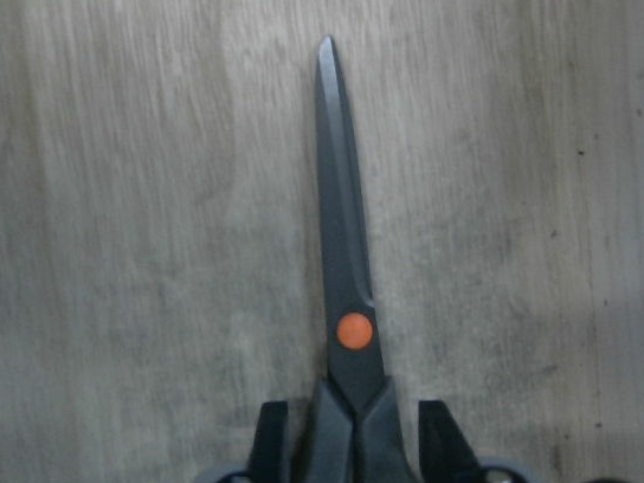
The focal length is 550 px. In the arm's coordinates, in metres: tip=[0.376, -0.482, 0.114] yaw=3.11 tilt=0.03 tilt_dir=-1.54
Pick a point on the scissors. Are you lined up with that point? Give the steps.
Scissors: pixel (349, 468)
Spot straight below the gripper: (352, 431)
Error right in the image ≈ -0.002 m
Error up in the image ≈ -0.003 m
Image right, in the arm's axes = (cos(yaw), sin(yaw)) = (cos(3.11), sin(3.11)) = (-1.000, 0.032)
Image up, in the arm's axes = (-sin(yaw), cos(yaw)) = (-0.032, -1.000)
Move = error right × image right + error up × image up = -0.002 × (-1.000, 0.032) + (-0.003) × (-0.032, -1.000) = (0.002, 0.003) m
New position = tip + move = (0.376, -0.482) + (0.002, 0.003) = (0.378, -0.479) m
Length of the move = √(0.002² + 0.003²) = 0.004 m
Lined up (within 0.02 m)? 0.004 < 0.02, so yes
